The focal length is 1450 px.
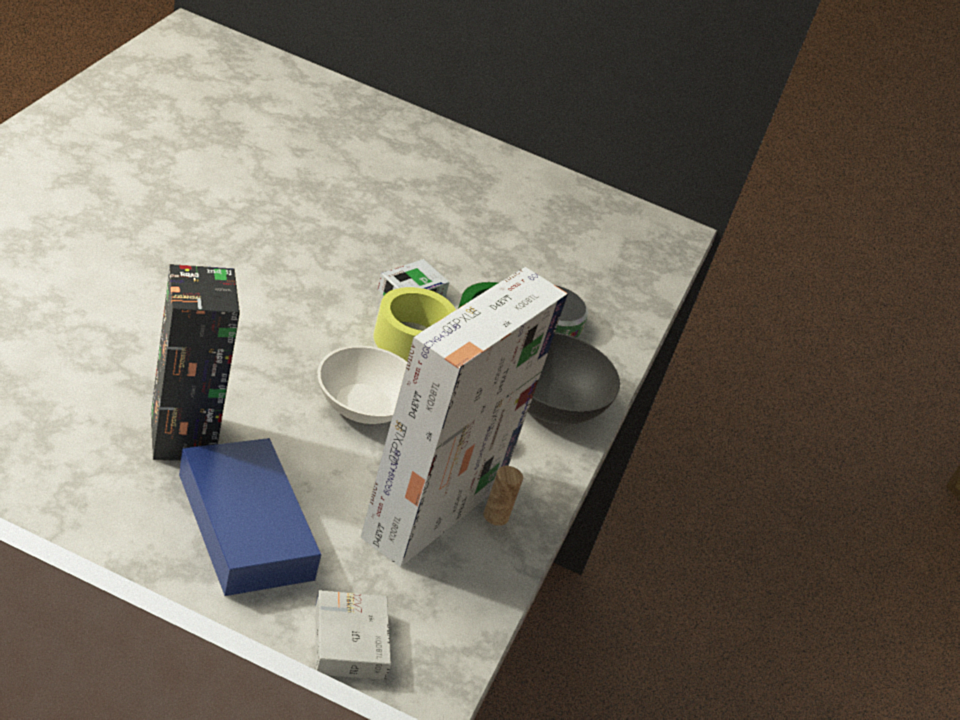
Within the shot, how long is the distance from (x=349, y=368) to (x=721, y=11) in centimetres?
76.5

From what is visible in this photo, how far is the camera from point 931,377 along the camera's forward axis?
3.49m

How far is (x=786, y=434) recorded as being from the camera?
10.453 ft

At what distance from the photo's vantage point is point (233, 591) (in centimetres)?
145.3

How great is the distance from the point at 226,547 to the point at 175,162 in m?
0.76

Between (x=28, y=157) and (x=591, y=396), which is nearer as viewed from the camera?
(x=591, y=396)

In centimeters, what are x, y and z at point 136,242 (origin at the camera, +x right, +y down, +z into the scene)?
(-44.1, -15.1, 186.0)

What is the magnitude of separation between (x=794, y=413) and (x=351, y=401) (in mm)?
1760

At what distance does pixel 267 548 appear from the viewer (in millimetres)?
1460

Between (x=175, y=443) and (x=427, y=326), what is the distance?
0.42 meters

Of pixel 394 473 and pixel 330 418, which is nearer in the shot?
pixel 394 473

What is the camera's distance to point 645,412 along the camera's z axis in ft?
8.06

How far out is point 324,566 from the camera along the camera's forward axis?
1.51 m

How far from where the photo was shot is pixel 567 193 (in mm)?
2203

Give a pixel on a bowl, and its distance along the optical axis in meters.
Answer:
(362, 382), 1.746 meters

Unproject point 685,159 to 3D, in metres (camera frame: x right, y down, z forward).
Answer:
(0.309, -0.302, 2.179)

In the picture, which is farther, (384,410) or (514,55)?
(514,55)

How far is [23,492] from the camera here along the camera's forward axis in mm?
1495
